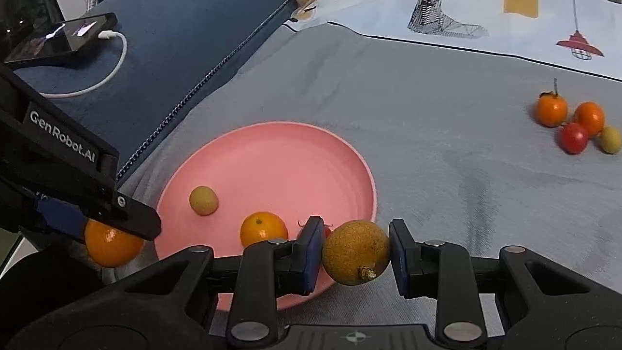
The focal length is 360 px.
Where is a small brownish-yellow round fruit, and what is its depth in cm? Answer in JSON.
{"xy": [356, 251], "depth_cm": 12.4}
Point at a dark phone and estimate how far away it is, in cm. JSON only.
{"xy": [61, 44], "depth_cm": 26.7}
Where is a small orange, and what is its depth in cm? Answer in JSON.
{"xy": [260, 227], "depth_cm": 26.6}
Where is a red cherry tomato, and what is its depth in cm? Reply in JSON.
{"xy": [573, 137], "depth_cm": 33.0}
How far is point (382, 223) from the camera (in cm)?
30.1
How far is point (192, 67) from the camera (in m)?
0.41
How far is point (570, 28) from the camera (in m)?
0.50
